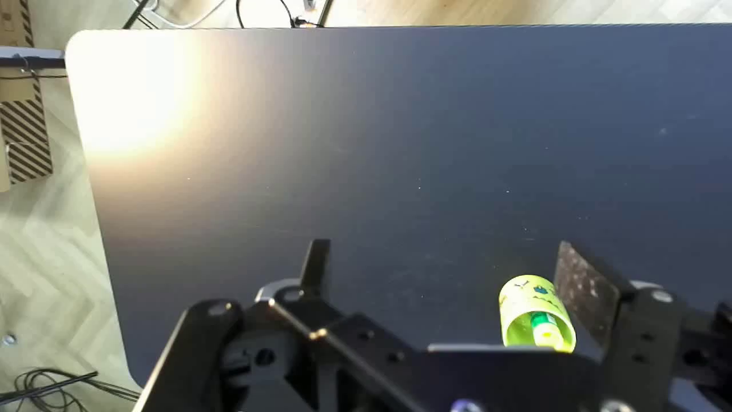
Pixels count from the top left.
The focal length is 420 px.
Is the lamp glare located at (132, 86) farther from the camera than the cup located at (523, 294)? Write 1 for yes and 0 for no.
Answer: 1
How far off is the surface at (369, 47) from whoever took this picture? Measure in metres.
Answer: Close to 0.555m.
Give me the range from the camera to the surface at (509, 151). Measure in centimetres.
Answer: 55.7cm or so.
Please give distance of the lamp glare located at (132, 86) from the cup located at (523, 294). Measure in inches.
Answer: roughly 25.6in
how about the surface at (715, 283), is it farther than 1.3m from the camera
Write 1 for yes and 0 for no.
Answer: 0
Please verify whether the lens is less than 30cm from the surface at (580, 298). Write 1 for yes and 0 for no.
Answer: 1
